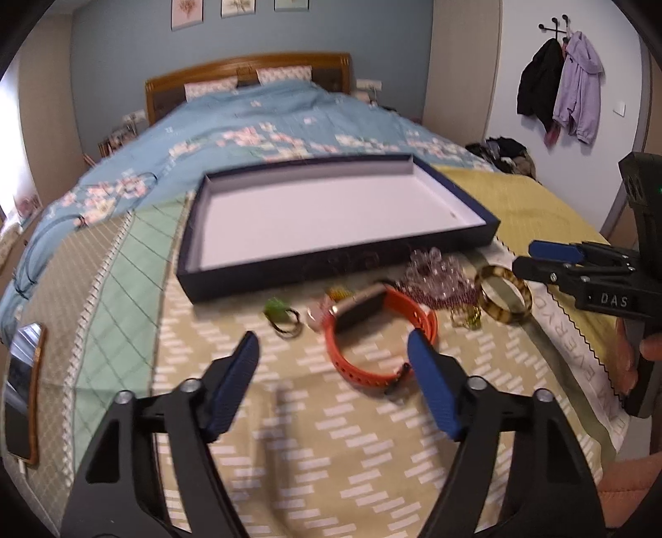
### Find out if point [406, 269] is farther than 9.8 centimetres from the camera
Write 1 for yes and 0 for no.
1

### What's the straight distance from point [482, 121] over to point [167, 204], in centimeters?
219.5 centimetres

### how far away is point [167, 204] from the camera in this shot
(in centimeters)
27.6 centimetres

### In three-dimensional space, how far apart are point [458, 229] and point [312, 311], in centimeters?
14.8 centimetres

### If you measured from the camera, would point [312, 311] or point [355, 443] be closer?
Point [355, 443]

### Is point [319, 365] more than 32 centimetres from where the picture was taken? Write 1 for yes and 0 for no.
0

